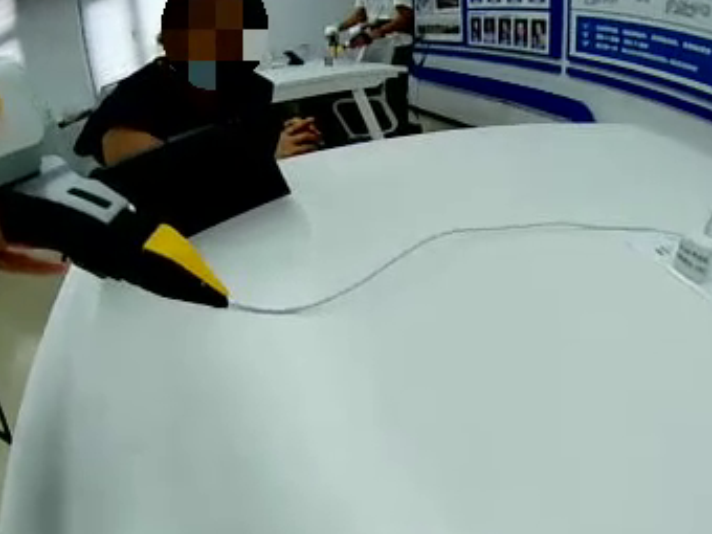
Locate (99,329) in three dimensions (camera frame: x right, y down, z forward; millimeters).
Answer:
(-229, 45, 343)

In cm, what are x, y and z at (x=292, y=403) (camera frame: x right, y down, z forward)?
(-3.8, 7.9, 24.8)

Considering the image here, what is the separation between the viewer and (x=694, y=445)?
7.13 inches

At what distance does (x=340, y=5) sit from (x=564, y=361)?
4575mm

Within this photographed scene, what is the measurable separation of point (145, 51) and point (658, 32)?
407.6cm

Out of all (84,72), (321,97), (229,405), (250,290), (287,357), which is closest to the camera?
(229,405)

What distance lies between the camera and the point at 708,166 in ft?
2.121

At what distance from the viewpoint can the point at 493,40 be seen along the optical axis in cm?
297.4

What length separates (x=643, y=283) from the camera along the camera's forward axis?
1.049 ft

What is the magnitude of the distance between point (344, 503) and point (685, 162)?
83.6 centimetres

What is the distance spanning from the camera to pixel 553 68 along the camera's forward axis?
8.199ft

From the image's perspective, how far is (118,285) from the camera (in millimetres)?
406

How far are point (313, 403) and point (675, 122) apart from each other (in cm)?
238.7

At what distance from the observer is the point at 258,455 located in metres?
0.217

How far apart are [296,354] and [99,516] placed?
163mm

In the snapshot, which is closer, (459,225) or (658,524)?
(658,524)

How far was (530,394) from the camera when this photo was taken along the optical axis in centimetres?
23.3

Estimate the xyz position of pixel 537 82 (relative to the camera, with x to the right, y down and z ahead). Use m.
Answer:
(1.199, -1.335, 2.704)

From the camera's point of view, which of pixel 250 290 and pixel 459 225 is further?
pixel 459 225

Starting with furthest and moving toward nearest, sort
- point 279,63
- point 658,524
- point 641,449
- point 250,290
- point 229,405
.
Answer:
point 279,63
point 250,290
point 229,405
point 641,449
point 658,524

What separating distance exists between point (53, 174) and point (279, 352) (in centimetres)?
18.4

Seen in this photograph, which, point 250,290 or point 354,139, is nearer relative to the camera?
point 250,290

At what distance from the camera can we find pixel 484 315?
301 millimetres
